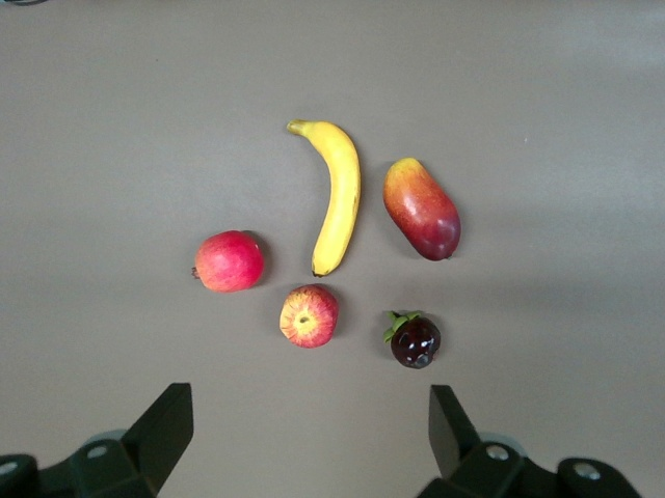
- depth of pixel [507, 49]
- Maybe 455 millimeters.
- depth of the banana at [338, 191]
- Maybe 460 millimeters.
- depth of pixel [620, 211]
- Maybe 459 millimeters.
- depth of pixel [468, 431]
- Maybe 117 millimeters.
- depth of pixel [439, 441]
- Maybe 137 millimeters.
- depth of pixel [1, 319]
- Maybe 583 millimeters.
